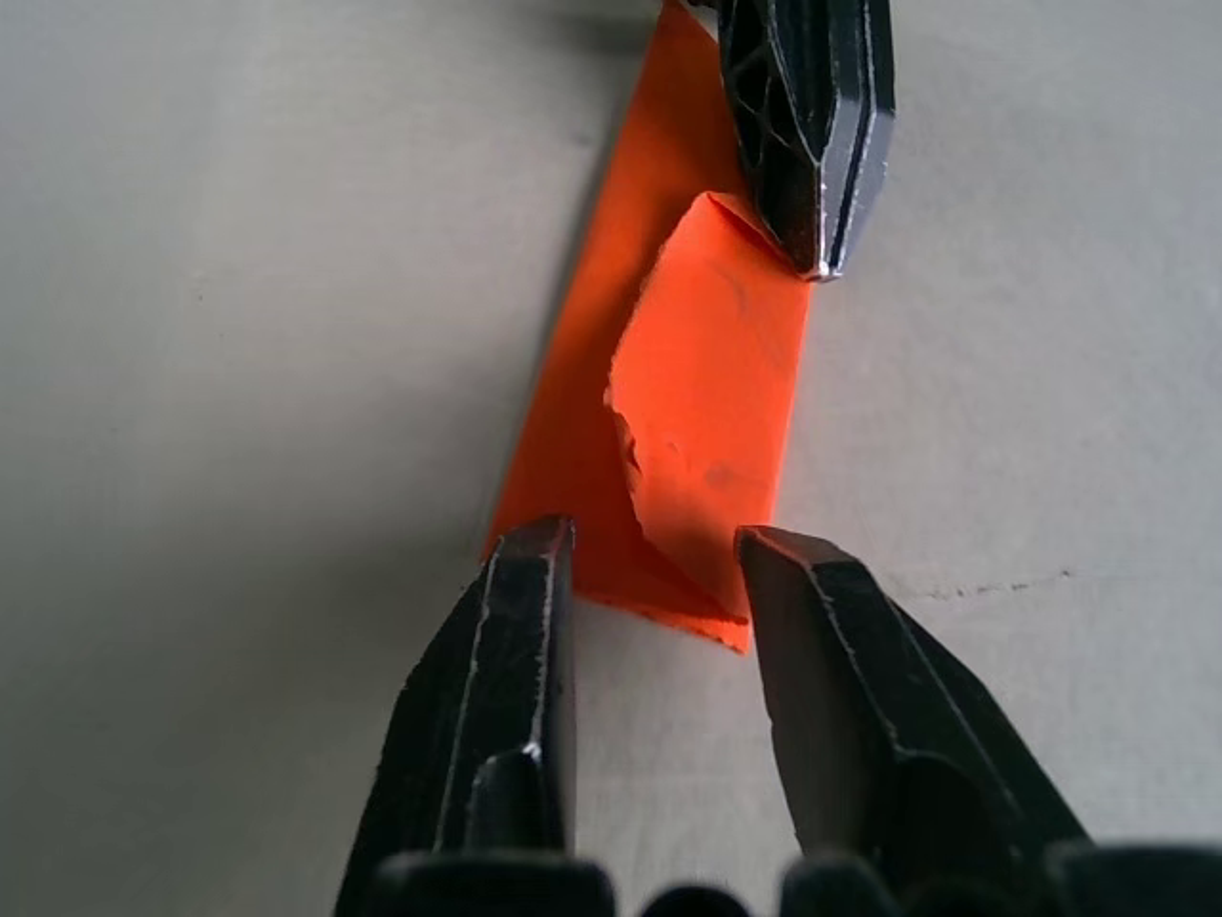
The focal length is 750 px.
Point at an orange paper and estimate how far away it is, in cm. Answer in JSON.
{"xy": [652, 440], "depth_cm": 11.5}
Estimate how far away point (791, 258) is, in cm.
14.5
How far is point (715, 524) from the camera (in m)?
0.111
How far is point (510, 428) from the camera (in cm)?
11.8
